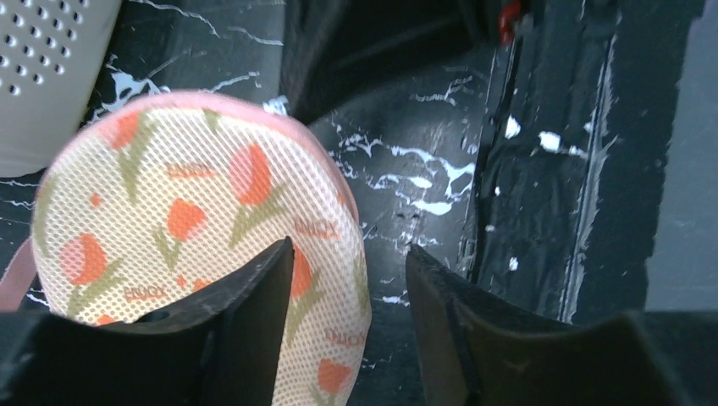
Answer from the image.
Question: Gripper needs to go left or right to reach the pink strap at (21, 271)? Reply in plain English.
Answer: The side of the gripper that the pink strap at (21, 271) is on is the left.

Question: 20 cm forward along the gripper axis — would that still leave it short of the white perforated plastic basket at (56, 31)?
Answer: no

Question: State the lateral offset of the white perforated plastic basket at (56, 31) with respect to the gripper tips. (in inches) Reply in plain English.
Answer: With respect to the gripper tips, the lateral displacement of the white perforated plastic basket at (56, 31) is 6.1 in to the left.

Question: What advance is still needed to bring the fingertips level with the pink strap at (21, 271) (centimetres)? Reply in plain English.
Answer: The forward offset of the pink strap at (21, 271) from the gripper's fingertips along the tool axis is 3.1 cm.

